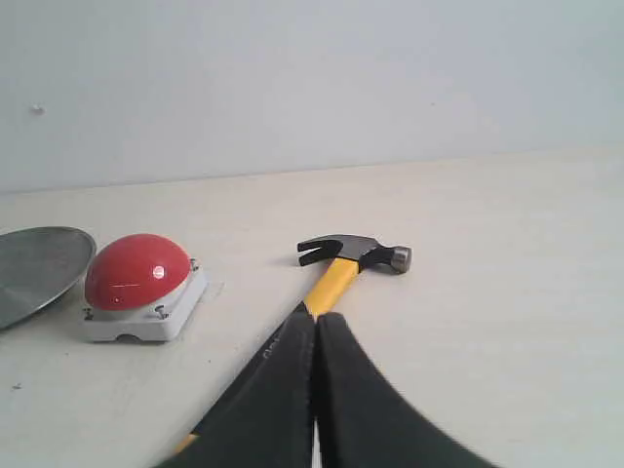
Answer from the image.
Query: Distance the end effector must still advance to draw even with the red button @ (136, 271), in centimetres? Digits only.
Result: 27.0
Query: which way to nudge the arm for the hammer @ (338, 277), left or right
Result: right
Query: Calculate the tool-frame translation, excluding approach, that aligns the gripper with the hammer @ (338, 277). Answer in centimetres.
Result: right by 2.7; down by 13.0
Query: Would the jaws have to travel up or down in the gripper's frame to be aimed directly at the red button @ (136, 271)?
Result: down
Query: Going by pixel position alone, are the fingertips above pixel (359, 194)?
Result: no
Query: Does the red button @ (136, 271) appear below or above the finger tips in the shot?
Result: above
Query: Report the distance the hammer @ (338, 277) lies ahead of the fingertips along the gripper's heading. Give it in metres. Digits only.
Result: 0.287
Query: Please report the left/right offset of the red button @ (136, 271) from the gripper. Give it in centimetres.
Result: left by 14.6
